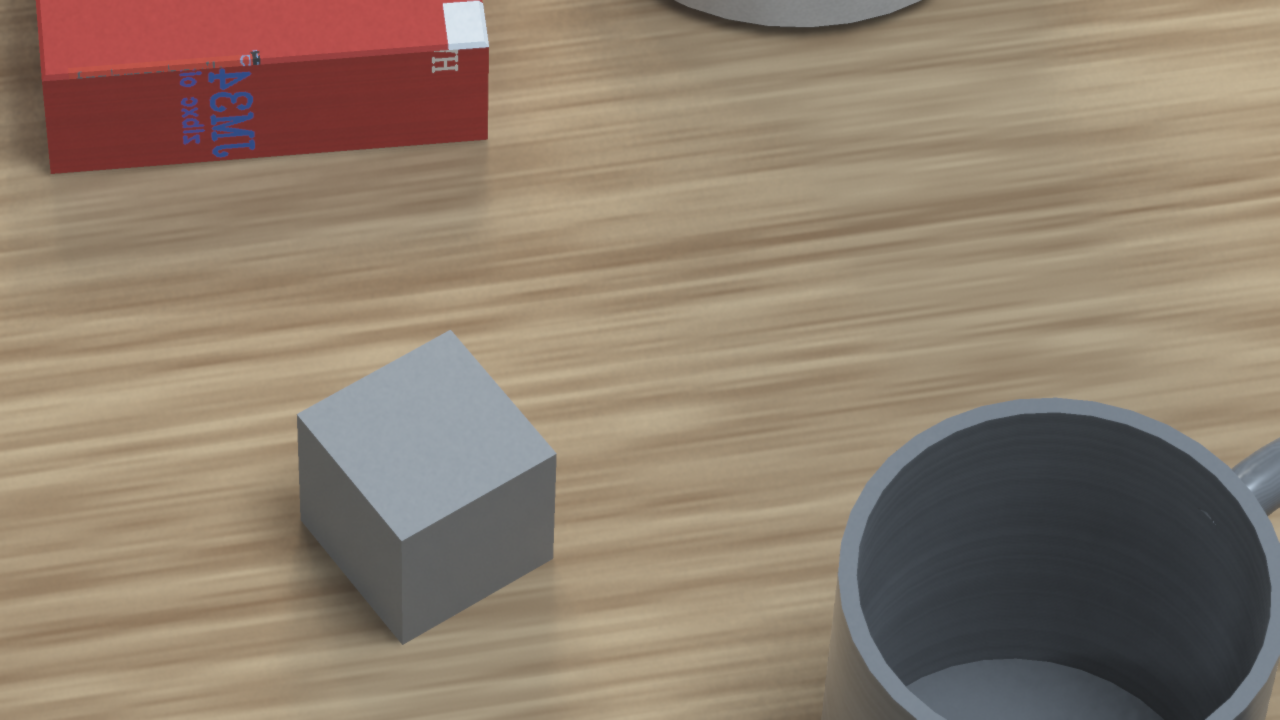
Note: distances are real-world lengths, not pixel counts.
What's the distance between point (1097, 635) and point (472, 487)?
About 11.2 cm, straight-line.
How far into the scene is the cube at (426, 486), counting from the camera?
I'd estimate 90.8 cm.
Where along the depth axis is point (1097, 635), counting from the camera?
I'd say 91.4 cm.
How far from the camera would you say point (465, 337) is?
Roughly 96.8 cm from the viewpoint.
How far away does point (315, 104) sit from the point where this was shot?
About 98.0 cm.
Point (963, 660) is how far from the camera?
Roughly 92.3 cm from the viewpoint.
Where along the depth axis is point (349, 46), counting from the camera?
The camera is 97.0 cm from point (349, 46).
